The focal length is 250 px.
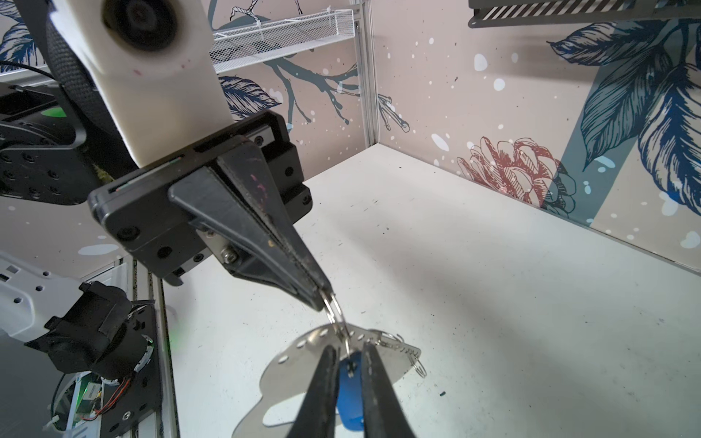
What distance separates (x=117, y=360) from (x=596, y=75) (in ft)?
2.771

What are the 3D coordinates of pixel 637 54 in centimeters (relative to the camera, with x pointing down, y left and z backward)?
(-22.0, -42.1, -36.0)

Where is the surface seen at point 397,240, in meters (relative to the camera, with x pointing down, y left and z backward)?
(0.049, -0.100, -0.516)

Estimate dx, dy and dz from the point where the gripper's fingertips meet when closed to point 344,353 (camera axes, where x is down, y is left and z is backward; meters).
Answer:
(0.002, 0.001, -0.004)

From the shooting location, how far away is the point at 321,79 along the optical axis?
2.371 feet

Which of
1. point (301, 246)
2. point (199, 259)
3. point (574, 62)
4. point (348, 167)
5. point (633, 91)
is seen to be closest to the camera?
point (301, 246)

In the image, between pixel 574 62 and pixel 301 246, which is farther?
pixel 574 62

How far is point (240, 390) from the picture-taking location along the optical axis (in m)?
0.352

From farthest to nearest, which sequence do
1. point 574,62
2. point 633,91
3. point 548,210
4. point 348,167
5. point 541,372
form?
point 348,167, point 548,210, point 574,62, point 633,91, point 541,372

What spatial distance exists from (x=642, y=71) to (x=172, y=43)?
0.583m

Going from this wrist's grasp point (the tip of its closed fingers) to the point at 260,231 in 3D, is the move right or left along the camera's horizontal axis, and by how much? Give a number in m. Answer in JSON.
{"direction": "left", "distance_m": 0.037}

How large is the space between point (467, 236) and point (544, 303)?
159 millimetres

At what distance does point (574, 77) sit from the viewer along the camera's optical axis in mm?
422

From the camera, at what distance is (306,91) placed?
71.3cm

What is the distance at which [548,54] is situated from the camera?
437mm

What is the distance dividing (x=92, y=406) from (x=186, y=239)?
44.2 centimetres

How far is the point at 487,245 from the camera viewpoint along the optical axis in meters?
0.471

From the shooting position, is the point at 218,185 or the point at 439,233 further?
the point at 439,233

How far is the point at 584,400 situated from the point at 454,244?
257 millimetres

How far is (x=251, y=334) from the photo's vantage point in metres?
0.412

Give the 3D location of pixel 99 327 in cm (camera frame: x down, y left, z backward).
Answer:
(13.9, 32.8, -32.3)

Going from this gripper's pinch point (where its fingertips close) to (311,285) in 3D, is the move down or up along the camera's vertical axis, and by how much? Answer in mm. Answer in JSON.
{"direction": "up", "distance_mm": 24}

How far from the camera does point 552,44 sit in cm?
42.7

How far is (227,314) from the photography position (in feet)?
1.466

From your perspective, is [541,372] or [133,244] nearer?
[133,244]

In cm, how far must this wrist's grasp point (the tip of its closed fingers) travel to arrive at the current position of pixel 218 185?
8.7

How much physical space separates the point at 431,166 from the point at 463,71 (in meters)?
0.227
